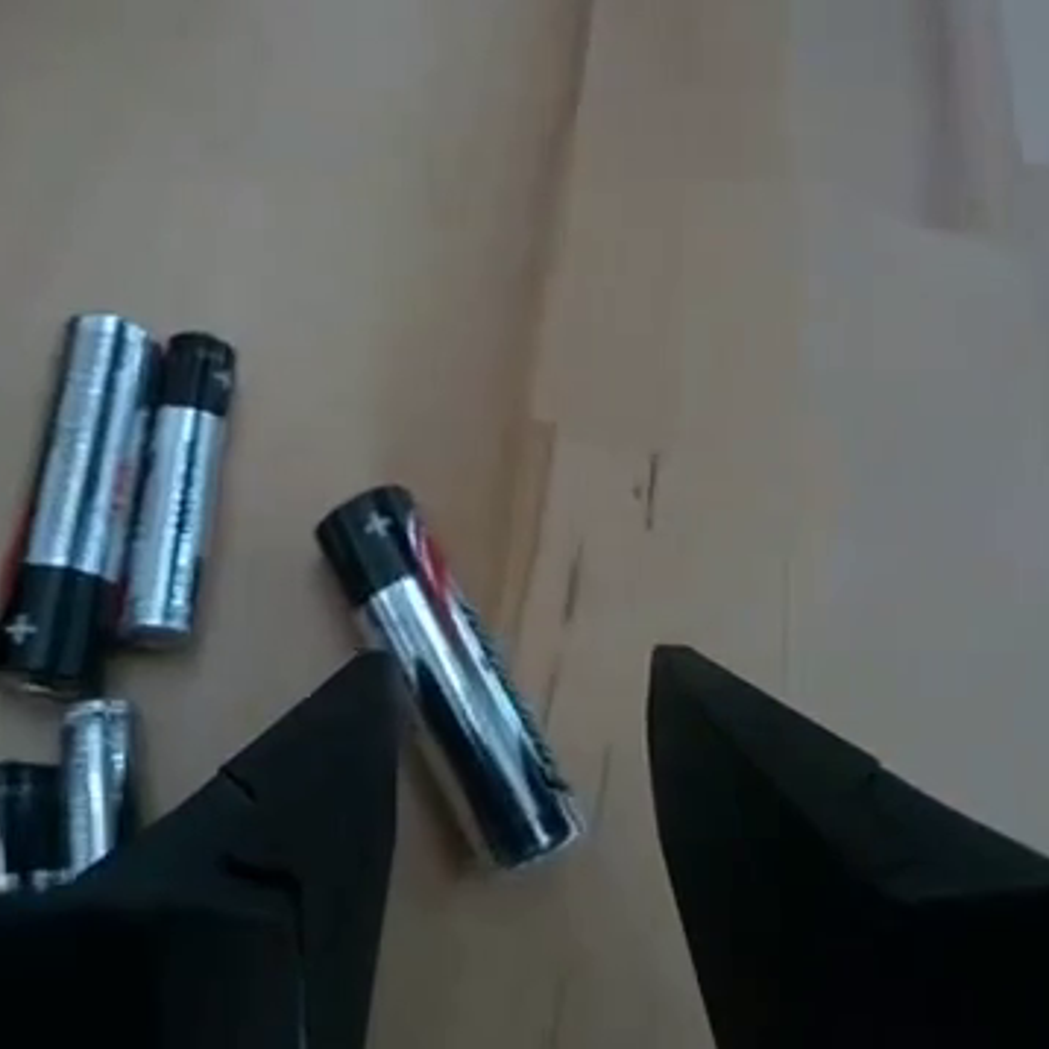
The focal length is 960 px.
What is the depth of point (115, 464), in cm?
11.9
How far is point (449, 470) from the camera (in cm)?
13.8
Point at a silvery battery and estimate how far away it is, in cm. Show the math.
Location: (493, 757)
Edge pixels: (351, 498), (543, 858)
Apparent span = √((543 − 351)² + (858 − 498)²) = 408 px
Physical span ≈ 4.9 cm
Distance = focal length × physical span ÷ apparent span = 960 × 4.9 ÷ 408 = 11.5 cm
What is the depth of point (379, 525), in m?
0.121
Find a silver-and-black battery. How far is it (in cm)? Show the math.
Location: (62, 581)
Edge pixels: (30, 495), (130, 519)
Apparent span = √((130 − 30)² + (519 − 495)²) = 103 px
Physical span ≈ 1.2 cm
Distance = focal length × physical span ÷ apparent span = 960 × 1.2 ÷ 103 = 11.2 cm
